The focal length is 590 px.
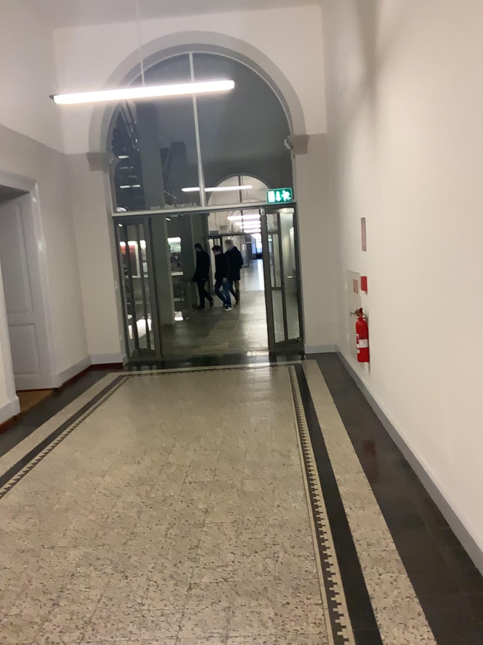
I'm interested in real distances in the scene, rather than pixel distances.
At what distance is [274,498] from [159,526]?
72 cm

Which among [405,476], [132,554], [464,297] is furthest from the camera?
[405,476]

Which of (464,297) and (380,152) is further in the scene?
(380,152)

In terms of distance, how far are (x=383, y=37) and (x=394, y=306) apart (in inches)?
72.9

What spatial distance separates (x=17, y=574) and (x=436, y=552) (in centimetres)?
206

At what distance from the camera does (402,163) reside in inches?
146

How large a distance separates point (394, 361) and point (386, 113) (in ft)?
5.78

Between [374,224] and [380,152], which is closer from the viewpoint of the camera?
[380,152]

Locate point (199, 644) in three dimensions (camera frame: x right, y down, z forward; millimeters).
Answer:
(-168, 1273, 2358)

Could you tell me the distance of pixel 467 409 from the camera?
2.75 m

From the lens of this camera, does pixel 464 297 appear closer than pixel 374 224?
Yes

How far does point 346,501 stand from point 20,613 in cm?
184

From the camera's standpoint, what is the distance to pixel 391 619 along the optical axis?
2.41m

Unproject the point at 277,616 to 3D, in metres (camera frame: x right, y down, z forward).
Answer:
(0.15, 1.23, 2.49)

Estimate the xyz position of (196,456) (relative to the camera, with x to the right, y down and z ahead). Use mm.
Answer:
(-342, 1015, 4488)

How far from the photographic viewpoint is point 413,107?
3.34 meters

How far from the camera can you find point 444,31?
2703 mm

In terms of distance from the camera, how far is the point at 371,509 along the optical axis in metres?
3.37

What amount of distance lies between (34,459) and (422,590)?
3136 millimetres

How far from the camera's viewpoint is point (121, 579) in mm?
2847

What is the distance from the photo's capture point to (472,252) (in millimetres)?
2540

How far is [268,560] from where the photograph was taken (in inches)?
115

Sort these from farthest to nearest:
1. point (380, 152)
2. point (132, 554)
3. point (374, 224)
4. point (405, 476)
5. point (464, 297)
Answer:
point (374, 224) > point (380, 152) > point (405, 476) > point (132, 554) > point (464, 297)
